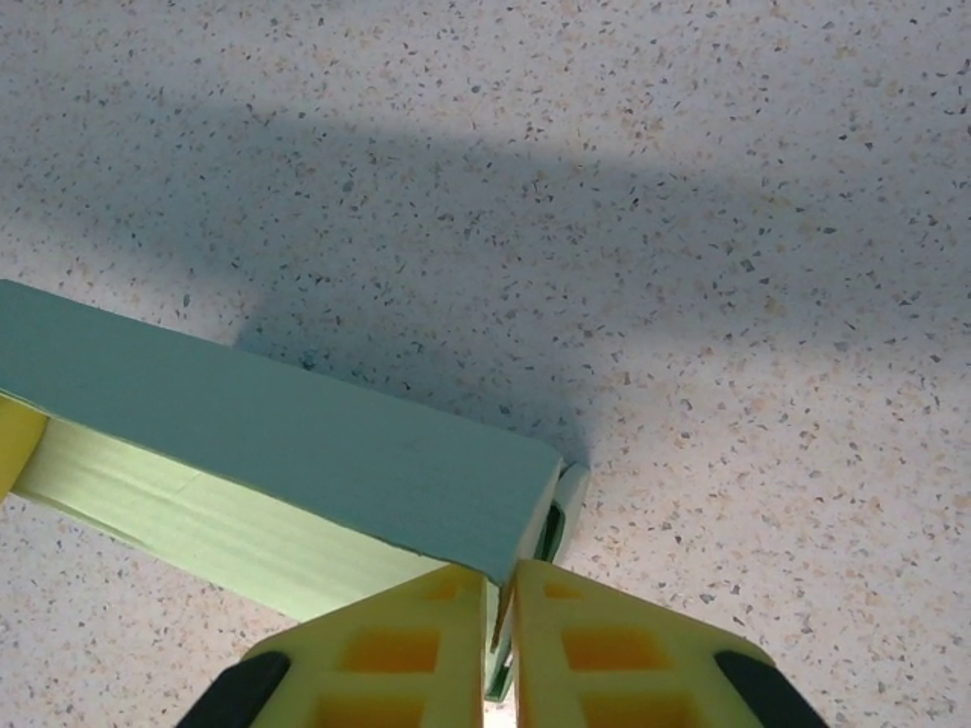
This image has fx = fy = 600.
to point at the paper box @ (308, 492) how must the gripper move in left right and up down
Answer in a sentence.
To center the paper box on the tool axis, the gripper moves 3.4 centimetres to the left and 0.4 centimetres up.
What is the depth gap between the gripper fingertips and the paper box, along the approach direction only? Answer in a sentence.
The paper box lies ahead of the gripper tips, along the gripper axis, by 2.0 centimetres.
